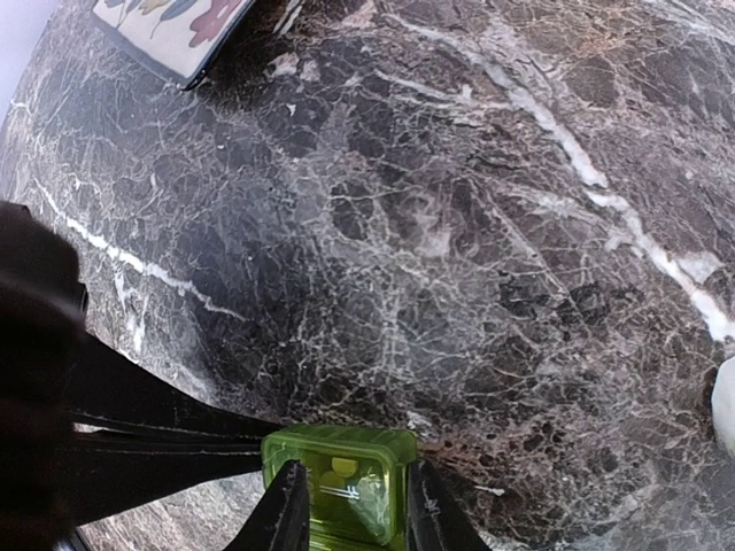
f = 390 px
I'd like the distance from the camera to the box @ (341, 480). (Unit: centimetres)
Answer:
The depth is 8.6 centimetres.
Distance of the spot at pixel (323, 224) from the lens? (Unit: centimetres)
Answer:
The spot at pixel (323, 224) sits about 12.5 centimetres away.
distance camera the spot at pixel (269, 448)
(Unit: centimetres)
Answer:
Its depth is about 9.7 centimetres.
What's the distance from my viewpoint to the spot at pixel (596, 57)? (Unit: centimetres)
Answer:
Depth: 9.0 centimetres.
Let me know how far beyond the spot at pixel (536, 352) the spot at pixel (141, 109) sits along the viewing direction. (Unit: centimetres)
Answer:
Depth difference is 8.4 centimetres.
